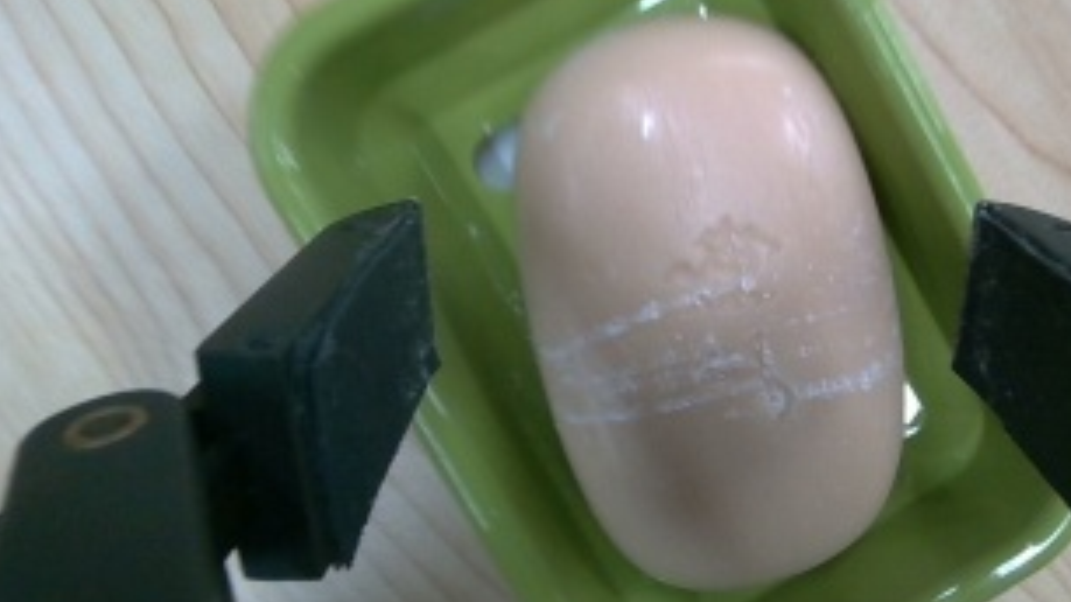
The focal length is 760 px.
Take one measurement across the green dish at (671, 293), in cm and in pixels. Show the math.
True size ≈ 9.1 cm
Edges: (421, 435), (951, 135)
Apparent size = √((951 − 421)² + (435 − 135)²) = 609 px
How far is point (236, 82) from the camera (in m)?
0.140
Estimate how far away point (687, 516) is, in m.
0.115
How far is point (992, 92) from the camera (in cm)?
15.3
